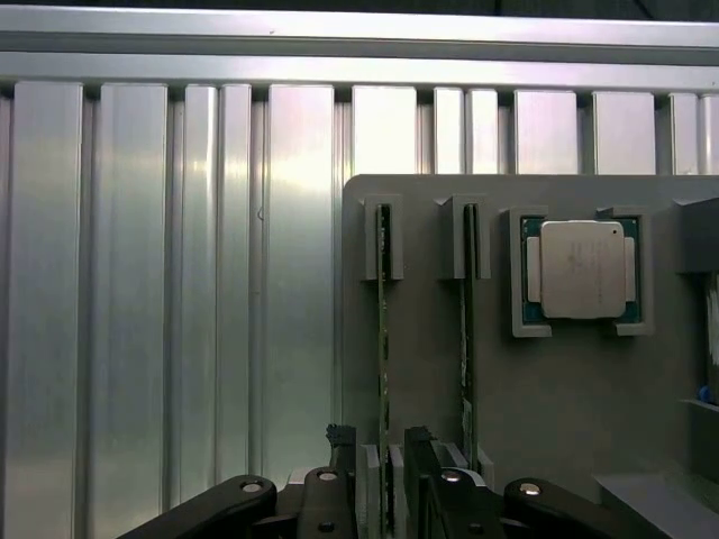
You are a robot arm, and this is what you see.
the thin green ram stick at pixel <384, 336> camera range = 189 mm
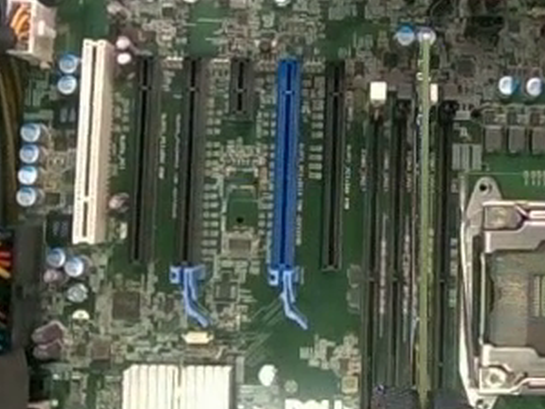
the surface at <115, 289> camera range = 325 mm
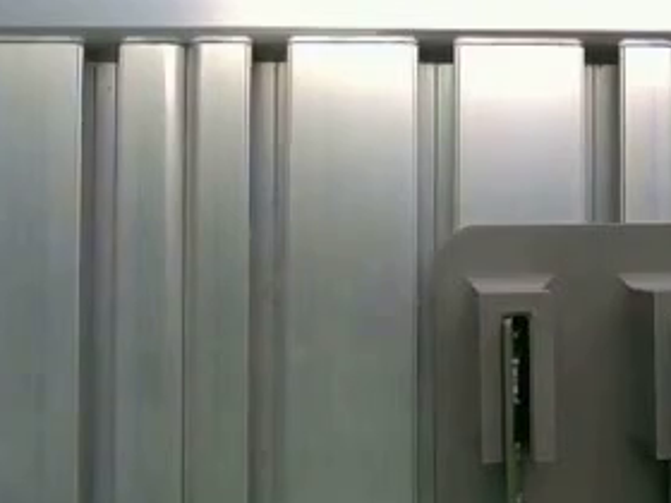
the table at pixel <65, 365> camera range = 232 mm
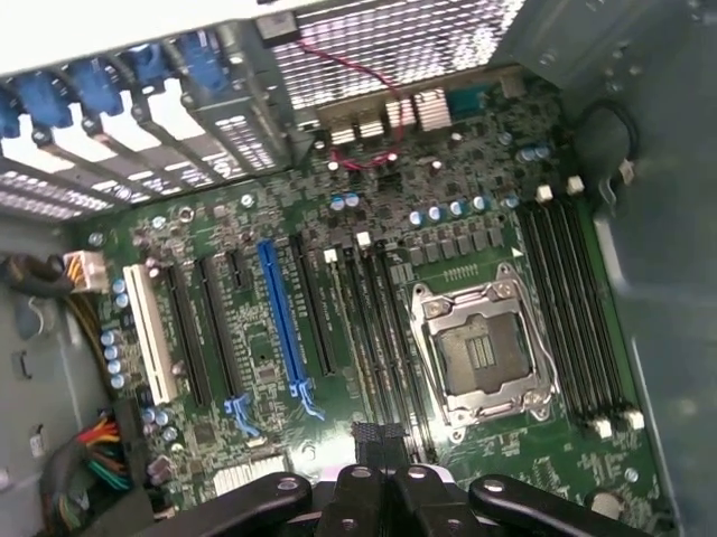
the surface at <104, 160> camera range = 205 mm
